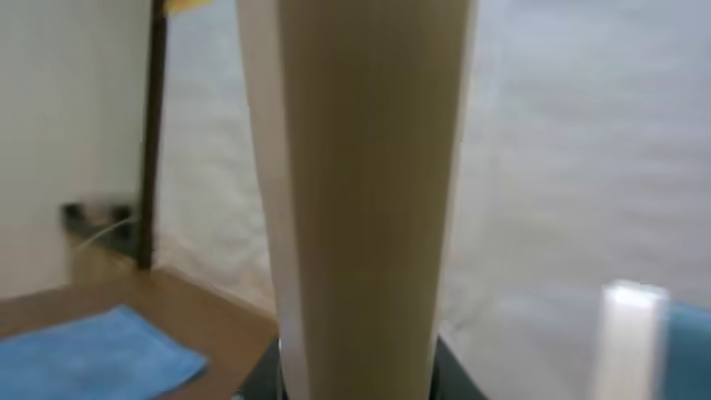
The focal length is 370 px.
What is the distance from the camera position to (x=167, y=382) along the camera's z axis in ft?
1.663

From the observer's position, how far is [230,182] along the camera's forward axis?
2.661 ft

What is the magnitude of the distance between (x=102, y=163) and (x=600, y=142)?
163.0 centimetres

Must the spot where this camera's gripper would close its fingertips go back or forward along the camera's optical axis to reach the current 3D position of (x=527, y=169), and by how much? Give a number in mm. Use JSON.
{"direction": "forward", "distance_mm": 363}

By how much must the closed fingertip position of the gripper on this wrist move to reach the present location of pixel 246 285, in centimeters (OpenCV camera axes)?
(-23.4, 14.7, 69.0)

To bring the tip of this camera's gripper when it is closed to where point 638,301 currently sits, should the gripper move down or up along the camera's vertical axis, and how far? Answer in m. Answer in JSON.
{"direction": "down", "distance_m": 0.079}

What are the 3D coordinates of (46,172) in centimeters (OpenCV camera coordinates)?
(-114.0, -11.2, 133.9)

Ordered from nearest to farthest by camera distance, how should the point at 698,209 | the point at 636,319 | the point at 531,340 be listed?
the point at 698,209 → the point at 636,319 → the point at 531,340

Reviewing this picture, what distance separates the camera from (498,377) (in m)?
0.489

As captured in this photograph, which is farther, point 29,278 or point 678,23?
point 29,278

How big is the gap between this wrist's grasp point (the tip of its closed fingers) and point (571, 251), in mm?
427

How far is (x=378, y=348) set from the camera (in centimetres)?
5.9

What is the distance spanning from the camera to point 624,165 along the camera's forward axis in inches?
15.88

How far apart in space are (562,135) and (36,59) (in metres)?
1.612

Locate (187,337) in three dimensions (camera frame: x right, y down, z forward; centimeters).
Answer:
(-29.3, 23.7, 63.8)

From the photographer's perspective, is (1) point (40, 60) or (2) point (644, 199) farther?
(1) point (40, 60)

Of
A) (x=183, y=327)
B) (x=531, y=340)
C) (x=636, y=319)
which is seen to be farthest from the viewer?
(x=183, y=327)

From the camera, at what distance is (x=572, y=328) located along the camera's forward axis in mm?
437

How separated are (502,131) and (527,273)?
0.187 m

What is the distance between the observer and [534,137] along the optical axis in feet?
1.498

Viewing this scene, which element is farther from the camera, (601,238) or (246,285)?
(246,285)

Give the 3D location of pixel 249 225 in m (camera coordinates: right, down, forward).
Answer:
(-0.223, 0.047, 0.778)

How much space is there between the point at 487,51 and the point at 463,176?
0.554 ft

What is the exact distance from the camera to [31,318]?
0.680 meters

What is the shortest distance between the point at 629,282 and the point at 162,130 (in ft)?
3.381

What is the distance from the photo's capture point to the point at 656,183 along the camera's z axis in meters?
0.388

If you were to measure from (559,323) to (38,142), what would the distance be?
5.503 feet
